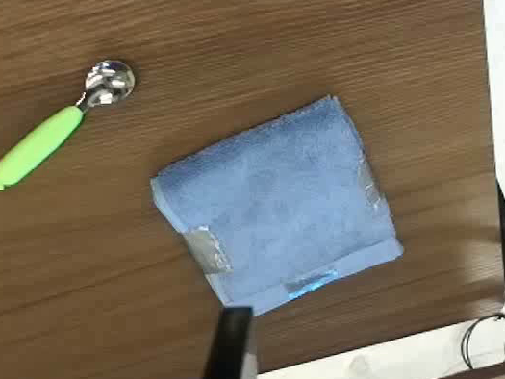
In the real world, how wide is the blue towel? In inches, please.
about 6.5 inches
